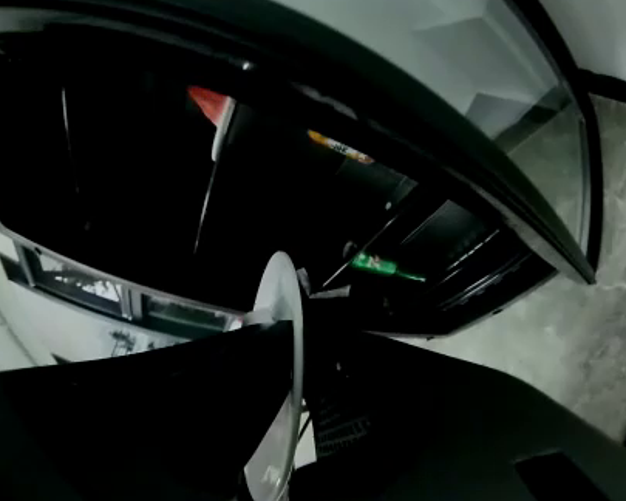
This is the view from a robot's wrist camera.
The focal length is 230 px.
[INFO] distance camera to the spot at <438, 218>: 17.7 inches.
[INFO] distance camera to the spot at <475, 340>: 20.6 inches.
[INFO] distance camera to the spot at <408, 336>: 20.1 inches.
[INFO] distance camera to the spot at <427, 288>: 22.7 inches.
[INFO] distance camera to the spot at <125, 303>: 48.7 inches.
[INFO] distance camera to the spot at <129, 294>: 47.5 inches.
